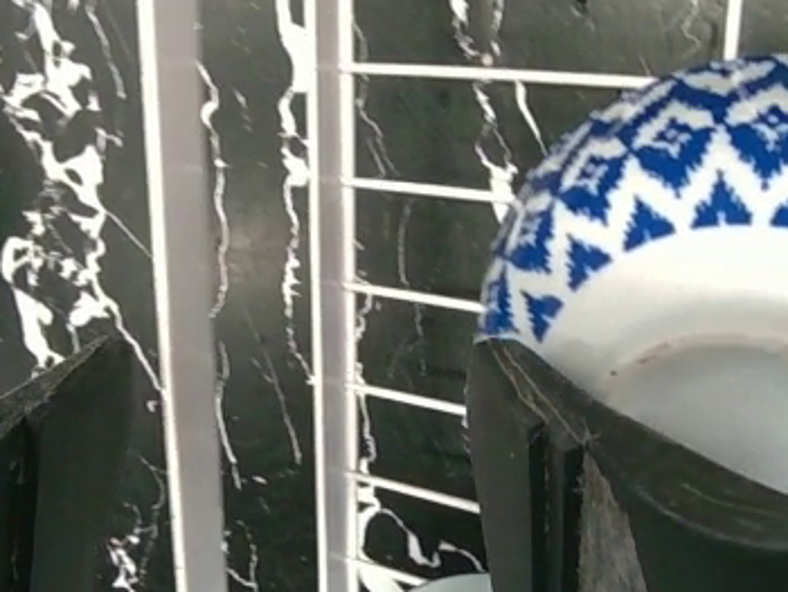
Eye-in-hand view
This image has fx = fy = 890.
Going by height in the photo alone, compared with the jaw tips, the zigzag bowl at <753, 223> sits higher.
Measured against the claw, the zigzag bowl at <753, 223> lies right.
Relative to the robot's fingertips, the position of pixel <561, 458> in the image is lower.
